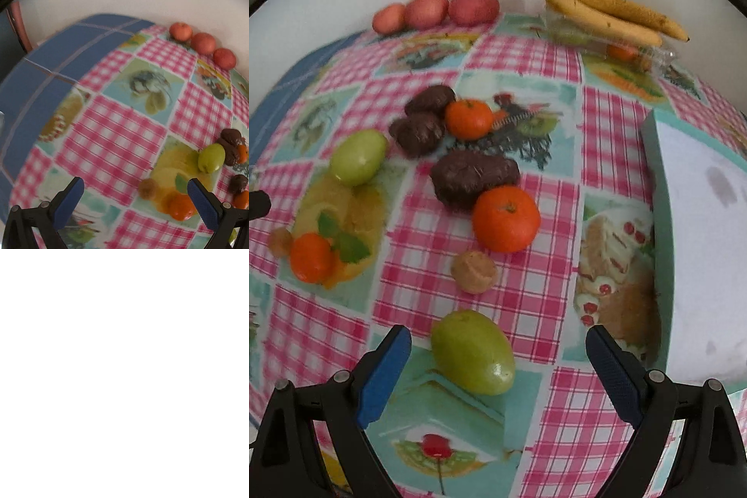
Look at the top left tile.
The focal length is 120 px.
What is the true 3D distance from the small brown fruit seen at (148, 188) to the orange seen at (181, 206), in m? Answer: Best guess: 0.048 m.
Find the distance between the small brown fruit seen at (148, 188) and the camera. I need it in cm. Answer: Estimated at 13.6 cm.
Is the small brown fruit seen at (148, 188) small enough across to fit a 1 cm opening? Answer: no
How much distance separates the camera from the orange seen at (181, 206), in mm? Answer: Approximately 130 mm.
